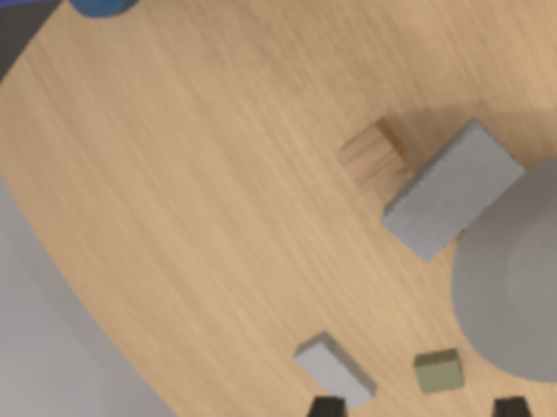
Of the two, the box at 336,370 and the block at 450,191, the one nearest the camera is the block.
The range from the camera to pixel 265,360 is 43.3cm.
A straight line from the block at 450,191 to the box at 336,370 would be 19.9cm long.
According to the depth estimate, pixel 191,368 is 47.0cm from the camera.
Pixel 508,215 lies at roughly 29.8cm from the camera.
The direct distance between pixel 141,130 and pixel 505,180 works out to 29.6cm.
